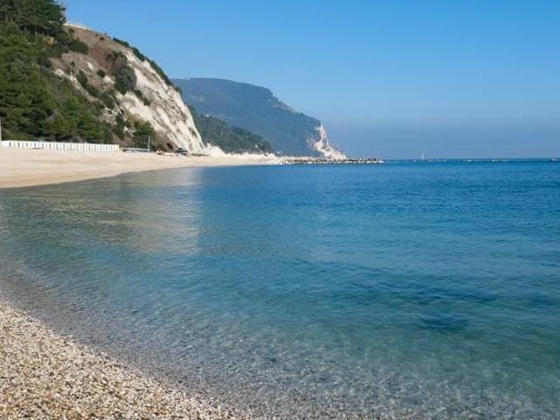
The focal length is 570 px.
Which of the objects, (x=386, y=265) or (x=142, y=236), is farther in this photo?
(x=142, y=236)

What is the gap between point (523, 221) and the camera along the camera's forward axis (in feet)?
107

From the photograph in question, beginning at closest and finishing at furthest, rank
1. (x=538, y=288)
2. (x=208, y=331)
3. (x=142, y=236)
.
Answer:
(x=208, y=331), (x=538, y=288), (x=142, y=236)

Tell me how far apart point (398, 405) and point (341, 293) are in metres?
7.25

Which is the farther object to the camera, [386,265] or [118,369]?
[386,265]

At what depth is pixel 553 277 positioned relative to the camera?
1685 cm

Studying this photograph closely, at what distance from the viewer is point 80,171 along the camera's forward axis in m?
76.9

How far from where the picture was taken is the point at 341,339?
39.1ft

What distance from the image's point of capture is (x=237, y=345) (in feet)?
38.6

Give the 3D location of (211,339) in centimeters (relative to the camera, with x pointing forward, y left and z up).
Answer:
(1221, 134, -269)

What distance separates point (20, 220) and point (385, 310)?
22246 millimetres

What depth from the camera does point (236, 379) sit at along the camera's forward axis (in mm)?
9934

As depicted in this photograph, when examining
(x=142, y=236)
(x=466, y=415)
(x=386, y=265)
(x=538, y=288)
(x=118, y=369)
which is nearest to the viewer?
(x=466, y=415)

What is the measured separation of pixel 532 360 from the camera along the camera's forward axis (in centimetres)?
1018

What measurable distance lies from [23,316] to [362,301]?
7.76m

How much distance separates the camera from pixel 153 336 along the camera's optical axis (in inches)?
490

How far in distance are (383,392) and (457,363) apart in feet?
6.48

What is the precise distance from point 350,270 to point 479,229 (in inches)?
528

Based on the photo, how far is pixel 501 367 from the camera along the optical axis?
32.6ft

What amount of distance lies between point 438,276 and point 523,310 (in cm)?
446

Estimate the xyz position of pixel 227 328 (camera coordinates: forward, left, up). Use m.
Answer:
(12.94, 1.09, -2.62)

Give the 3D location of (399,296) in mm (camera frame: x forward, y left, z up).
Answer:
(15278, -3292, -2394)

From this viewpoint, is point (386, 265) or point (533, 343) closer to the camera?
point (533, 343)
